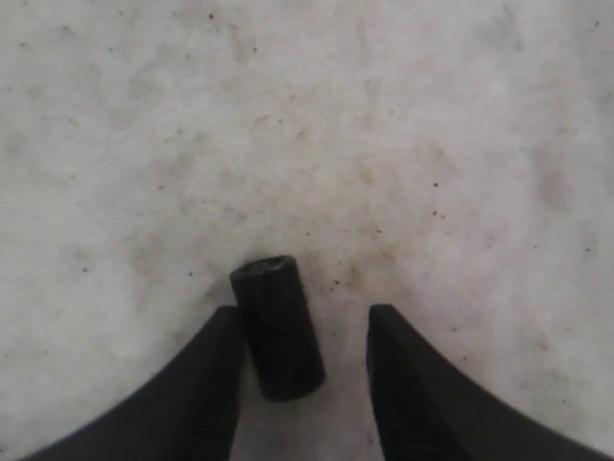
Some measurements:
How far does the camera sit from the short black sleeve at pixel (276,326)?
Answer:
4.5 inches
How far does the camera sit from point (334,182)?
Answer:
5.3 inches
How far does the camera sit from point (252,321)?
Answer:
4.6 inches
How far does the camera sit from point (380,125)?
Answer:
5.4 inches
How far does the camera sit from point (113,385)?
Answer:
4.9 inches
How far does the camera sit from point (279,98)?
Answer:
5.2 inches
